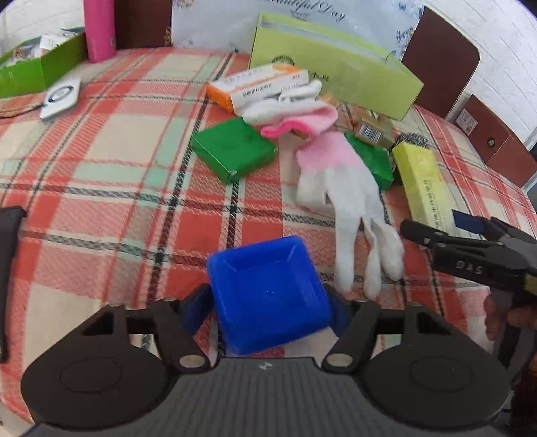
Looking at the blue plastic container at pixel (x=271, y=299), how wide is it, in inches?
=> I'd estimate 2.2 inches.
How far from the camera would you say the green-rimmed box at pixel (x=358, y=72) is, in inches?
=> It's about 11.9 inches away.
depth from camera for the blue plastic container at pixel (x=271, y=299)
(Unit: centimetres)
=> It's 13.0 centimetres away.
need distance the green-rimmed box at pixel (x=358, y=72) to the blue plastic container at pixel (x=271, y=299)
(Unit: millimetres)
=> Just about 350 millimetres.
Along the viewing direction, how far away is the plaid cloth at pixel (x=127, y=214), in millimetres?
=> 180 millimetres.
